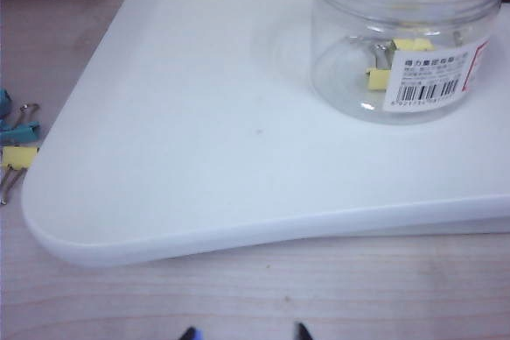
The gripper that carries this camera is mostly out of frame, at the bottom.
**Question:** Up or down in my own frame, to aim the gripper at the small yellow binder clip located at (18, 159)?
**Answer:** down

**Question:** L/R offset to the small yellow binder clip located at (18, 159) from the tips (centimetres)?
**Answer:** left 18.2 centimetres

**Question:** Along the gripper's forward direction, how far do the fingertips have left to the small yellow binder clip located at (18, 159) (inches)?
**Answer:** ~7.3 inches

